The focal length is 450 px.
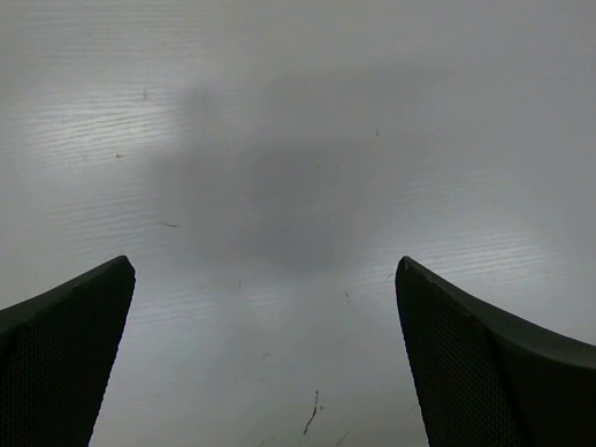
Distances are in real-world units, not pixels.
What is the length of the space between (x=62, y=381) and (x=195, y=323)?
0.24m

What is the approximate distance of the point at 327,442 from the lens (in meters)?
0.38

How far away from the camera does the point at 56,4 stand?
0.902ft

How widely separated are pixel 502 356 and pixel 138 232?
279mm

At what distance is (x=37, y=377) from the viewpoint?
89 mm

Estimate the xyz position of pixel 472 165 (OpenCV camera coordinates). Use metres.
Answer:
(0.136, -0.046, 0.358)

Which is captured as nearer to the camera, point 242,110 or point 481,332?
point 481,332

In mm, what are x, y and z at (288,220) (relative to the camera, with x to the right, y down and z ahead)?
(-7, -2, 336)

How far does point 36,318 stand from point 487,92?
1.136 feet

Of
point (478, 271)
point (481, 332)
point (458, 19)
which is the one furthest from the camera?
point (478, 271)

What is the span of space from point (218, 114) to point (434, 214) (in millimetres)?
183

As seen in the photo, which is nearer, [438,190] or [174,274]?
[174,274]

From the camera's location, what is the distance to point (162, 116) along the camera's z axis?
0.30 meters

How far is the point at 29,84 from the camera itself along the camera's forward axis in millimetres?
281

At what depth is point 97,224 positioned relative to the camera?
12.09 inches

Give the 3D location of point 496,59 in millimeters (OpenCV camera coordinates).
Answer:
(150, -124, 343)

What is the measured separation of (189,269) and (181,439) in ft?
0.46

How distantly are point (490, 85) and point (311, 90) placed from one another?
0.14m

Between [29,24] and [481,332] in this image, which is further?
[29,24]

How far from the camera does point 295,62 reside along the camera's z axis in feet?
1.03

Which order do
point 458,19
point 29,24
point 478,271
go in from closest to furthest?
1. point 29,24
2. point 458,19
3. point 478,271

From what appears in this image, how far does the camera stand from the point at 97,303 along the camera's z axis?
117 mm

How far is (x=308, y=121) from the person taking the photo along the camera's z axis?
32.4cm
